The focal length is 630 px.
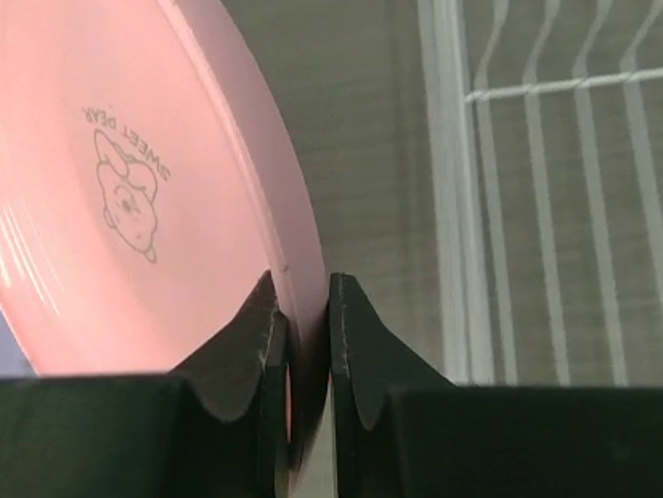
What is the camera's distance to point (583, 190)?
0.396 meters

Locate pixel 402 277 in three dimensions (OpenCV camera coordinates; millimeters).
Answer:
(46, 18, 417)

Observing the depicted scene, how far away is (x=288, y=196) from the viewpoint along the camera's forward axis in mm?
112

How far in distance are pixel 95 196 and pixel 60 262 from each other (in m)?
0.040

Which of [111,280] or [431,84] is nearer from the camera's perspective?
[111,280]

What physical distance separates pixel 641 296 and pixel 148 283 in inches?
11.90

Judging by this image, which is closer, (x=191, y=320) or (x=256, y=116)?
(x=256, y=116)

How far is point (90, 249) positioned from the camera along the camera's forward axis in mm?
212

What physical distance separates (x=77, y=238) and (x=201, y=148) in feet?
0.295

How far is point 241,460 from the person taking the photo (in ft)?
0.193

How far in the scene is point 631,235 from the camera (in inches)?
15.13

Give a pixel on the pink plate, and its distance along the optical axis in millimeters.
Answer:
(84, 146), 190 millimeters

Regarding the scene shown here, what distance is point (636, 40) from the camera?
40.3 cm

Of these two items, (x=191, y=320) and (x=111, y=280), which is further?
(x=111, y=280)

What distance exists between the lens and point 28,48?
0.182 meters

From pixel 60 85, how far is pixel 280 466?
13.9cm

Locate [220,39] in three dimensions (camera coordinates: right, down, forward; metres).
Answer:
(-0.019, -0.036, 0.106)

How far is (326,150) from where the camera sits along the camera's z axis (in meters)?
0.447

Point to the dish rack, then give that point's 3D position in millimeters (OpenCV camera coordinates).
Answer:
(612,66), at (184, -119, 404)
